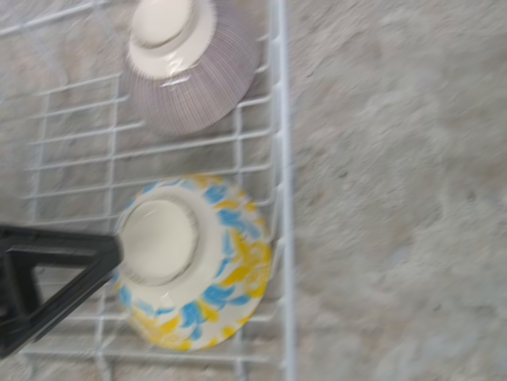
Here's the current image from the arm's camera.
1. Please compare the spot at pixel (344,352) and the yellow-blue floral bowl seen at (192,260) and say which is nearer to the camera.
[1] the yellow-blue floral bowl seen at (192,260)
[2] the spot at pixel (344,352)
1
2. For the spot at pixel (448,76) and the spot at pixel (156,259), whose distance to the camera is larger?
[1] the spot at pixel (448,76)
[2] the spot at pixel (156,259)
1
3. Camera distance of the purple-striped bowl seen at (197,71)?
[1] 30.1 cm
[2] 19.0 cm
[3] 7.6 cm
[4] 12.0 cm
1
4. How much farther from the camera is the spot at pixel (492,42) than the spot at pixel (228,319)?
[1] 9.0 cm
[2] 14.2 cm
1
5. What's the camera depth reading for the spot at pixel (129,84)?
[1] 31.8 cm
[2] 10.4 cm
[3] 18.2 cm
1
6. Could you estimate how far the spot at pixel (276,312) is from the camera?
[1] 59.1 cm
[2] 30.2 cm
2
